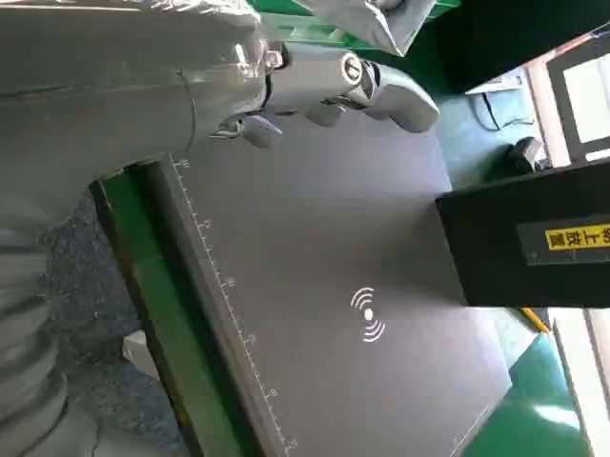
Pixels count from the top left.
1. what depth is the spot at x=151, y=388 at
About 92.1 cm
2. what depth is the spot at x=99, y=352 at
About 87.4 cm
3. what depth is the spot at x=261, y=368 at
About 29.8 cm
